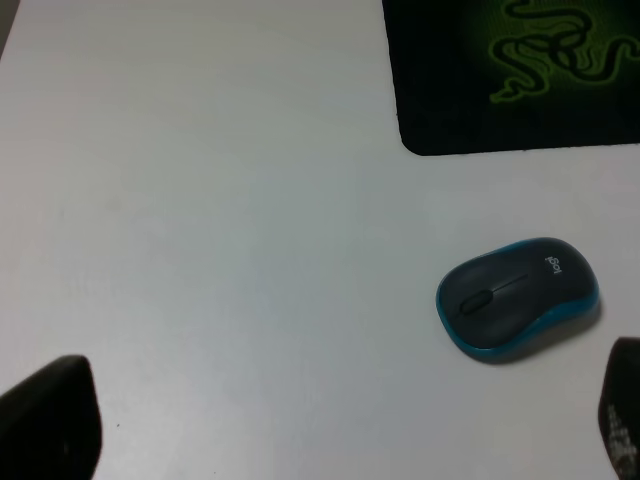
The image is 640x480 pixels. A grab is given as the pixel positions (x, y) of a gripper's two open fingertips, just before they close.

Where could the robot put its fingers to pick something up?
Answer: [[475, 249], [549, 356]]

